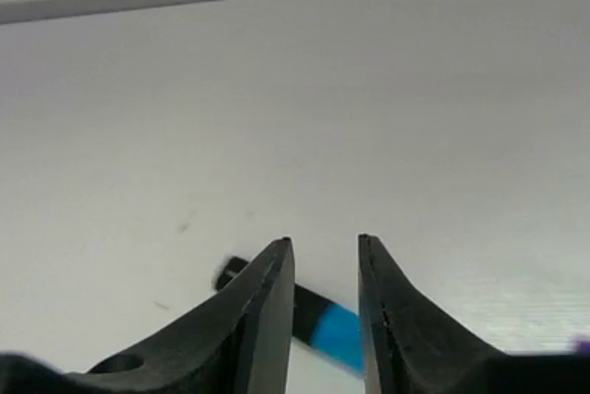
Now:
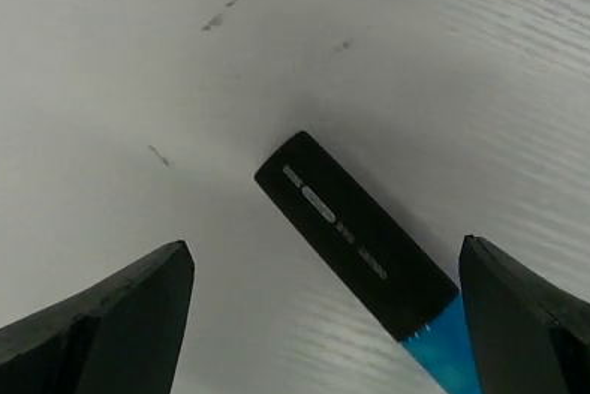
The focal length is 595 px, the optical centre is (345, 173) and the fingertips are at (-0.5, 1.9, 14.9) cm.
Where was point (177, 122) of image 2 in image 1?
[169, 284]
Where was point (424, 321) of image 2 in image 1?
[324, 319]
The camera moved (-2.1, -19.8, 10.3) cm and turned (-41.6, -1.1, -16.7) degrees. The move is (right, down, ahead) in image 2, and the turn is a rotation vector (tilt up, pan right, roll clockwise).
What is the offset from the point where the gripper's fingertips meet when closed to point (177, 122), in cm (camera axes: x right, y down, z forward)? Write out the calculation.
In image 1: (169, 284)
Lens distortion: small
Without the rotation = (169, 284) rotated by (41.6, 1.1, 16.7) degrees = (195, -248)
Shift in y = -248 - 122 = -370 px
Pixels from centre = -248 - 173 = -421 px
Depth = (focal length * move down - pixels from centre * move ahead) / shift = (595 * (-19.8) - (-421) * 10.3) / (-370) = (-11781 - (-4336.3)) / (-370) = -7444.7 / (-370) = 20.1 cm
Right of the camera = (x - centre x) * depth / focal length = (177 - 345) * 20.1 / 595 = -5.7 cm
Down from the camera = (y - centre y) * depth / focal length = (122 - 173) * 20.1 / 595 = -1.7 cm
From the fingertips = (right, down, depth) - fingertips = (-5.7, -1.7, 20.1) - (-0.5, 1.9, 14.9) = (-5.2, -3.6, 5.2) cm
Would the fingertips close on that exact spot? no
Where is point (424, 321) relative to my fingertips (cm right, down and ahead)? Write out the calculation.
In image 1: (324, 319)
Lens distortion: small
Without the rotation = (324, 319) rotated by (41.6, 1.1, 16.7) degrees = (359, -146)
Shift in y = -146 - 321 = -467 px
Pixels from centre = -146 - 173 = -319 px
Depth = (focal length * move down - pixels from centre * move ahead) / shift = (595 * (-19.8) - (-319) * 10.3) / (-467) = (-11781 - (-3285.7)) / (-467) = -8495.3 / (-467) = 18.2 cm
Right of the camera = (x - centre x) * depth / focal length = (424 - 345) * 18.2 / 595 = 2.4 cm
Down from the camera = (y - centre y) * depth / focal length = (321 - 173) * 18.2 / 595 = 4.5 cm
From the fingertips = (right, down, depth) - fingertips = (2.4, 4.5, 18.2) - (-0.5, 1.9, 14.9) = (2.9, 2.6, 3.3) cm
Would the fingertips close on that exact spot? no
